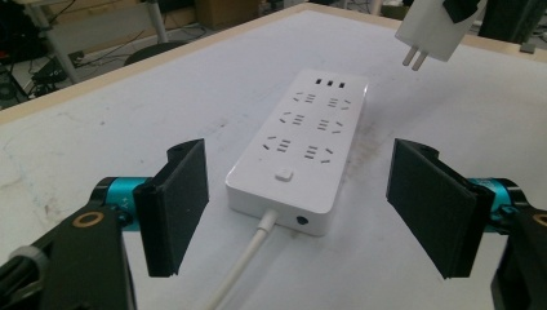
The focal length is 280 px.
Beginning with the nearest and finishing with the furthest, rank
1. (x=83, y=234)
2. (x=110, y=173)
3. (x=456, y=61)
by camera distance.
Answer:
(x=83, y=234) → (x=110, y=173) → (x=456, y=61)

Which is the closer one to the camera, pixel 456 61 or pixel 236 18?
pixel 456 61

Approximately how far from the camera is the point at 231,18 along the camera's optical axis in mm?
2543

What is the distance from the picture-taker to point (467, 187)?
73mm

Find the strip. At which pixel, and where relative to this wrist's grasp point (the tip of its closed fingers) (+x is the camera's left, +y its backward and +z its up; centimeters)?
(303, 138), offset (-1.8, -14.7, 1.7)

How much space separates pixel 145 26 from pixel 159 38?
0.389 ft

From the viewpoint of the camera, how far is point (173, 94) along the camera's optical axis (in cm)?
38.4

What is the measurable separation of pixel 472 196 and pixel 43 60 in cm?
278.3

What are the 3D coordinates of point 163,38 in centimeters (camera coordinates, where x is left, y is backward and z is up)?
(71.1, -179.1, 75.1)

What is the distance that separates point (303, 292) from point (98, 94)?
0.379 m

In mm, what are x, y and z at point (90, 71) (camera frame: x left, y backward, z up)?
(1227, -1864, 559)

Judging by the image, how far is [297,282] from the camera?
0.192 meters

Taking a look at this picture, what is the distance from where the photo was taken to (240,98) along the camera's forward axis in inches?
14.57

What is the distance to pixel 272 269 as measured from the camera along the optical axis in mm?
199

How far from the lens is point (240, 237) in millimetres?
219

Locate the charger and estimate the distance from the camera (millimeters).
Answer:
[428,30], 208 millimeters

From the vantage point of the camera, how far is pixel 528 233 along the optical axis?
2.39 inches

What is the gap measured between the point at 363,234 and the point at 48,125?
378 millimetres

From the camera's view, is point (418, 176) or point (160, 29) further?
point (160, 29)
